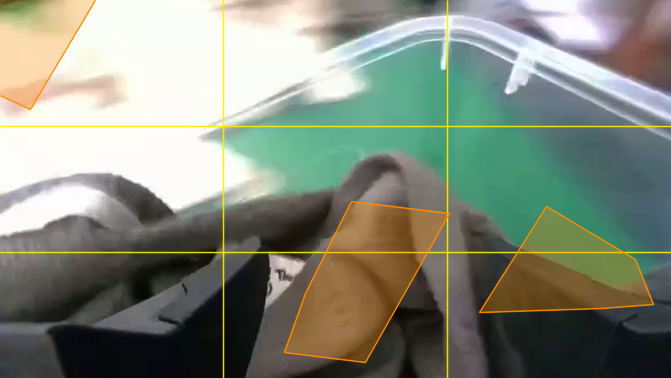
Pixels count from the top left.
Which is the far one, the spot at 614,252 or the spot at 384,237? spot at 614,252
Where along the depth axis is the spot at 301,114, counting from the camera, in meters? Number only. 0.323
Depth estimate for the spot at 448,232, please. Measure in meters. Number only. 0.105
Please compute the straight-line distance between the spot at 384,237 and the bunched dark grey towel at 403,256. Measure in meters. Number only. 0.009
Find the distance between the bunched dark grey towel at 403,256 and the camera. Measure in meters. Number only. 0.115
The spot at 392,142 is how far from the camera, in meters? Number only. 0.314
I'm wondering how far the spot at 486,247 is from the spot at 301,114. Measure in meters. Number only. 0.251
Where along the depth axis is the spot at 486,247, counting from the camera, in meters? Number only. 0.099
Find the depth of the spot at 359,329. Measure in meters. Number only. 0.109
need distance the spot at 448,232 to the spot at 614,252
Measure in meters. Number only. 0.240
